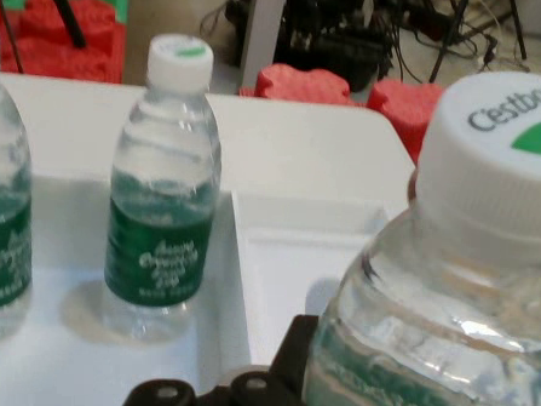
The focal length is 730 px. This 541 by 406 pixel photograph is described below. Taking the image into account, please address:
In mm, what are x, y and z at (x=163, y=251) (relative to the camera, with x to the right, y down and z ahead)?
(-59, 27, 405)

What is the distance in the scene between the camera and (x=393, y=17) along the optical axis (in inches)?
84.41

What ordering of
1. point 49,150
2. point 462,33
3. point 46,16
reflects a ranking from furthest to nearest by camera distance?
point 462,33 > point 46,16 > point 49,150

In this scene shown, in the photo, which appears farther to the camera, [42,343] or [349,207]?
[349,207]

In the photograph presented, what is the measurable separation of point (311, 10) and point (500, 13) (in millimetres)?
944

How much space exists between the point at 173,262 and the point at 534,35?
8.432ft

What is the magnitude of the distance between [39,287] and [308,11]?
159.7 centimetres

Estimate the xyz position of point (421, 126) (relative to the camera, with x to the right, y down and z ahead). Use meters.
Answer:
(0.177, -0.089, 0.861)

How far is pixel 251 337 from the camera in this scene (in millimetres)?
363

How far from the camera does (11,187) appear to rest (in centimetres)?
36.9

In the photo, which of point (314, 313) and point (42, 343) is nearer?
point (314, 313)

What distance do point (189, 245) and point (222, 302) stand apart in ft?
0.209

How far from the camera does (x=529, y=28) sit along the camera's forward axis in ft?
8.756

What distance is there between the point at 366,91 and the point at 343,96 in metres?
1.162

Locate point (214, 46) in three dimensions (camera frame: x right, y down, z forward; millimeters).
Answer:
(-159, -446, 2100)

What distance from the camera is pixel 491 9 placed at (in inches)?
102.15

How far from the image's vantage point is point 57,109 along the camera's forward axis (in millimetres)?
662

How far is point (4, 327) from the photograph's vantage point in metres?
0.419

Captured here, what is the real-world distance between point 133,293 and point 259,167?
243mm

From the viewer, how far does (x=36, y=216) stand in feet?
1.499

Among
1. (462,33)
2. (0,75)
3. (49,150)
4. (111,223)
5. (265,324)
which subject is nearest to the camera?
(265,324)

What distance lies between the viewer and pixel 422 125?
2.828 feet
